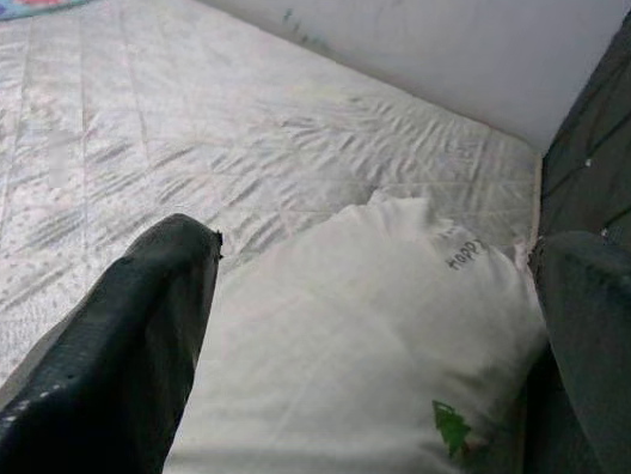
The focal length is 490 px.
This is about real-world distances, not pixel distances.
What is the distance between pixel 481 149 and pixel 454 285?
2.382ft

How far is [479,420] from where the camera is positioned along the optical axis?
1.443 ft

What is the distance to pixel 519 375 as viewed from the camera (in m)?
0.506

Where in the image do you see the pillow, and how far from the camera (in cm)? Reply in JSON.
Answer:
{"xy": [348, 346], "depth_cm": 42.0}

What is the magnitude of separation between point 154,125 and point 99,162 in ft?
0.506

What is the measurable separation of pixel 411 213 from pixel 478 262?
0.387 ft

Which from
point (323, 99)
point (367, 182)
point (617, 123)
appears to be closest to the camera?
point (617, 123)

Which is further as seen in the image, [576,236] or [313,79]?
[313,79]

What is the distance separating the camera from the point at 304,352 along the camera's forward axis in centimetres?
40.7

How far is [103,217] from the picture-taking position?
69.2 centimetres

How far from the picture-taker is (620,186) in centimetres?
63.1

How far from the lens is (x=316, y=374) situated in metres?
0.394

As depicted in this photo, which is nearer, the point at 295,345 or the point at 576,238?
the point at 576,238

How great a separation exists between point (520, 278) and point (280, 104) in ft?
2.266

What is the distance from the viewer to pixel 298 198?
0.844 meters

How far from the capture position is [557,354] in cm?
9.3

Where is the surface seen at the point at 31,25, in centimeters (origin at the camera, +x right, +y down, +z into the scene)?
(-61.5, -45.9, 107.7)

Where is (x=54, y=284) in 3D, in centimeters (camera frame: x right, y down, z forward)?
(-30.6, 5.5, 59.1)
